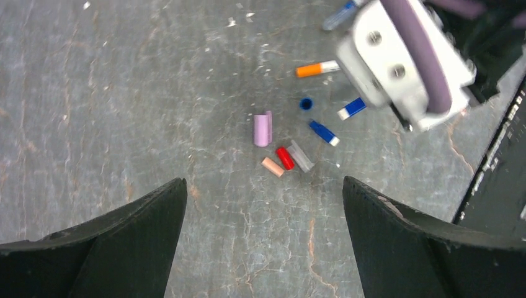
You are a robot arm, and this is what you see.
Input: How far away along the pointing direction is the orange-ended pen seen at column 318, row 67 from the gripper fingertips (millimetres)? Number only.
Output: 203
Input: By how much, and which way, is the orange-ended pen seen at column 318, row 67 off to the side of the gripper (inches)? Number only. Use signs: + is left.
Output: -2.6
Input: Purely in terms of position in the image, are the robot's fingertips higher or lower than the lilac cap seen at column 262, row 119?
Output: lower
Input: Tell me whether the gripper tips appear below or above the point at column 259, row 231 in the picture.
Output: above
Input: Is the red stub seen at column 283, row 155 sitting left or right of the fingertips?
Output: right
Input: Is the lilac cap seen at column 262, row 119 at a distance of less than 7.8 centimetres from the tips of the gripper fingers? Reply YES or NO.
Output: NO
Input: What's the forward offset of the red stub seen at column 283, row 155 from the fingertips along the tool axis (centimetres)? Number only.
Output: 13.4
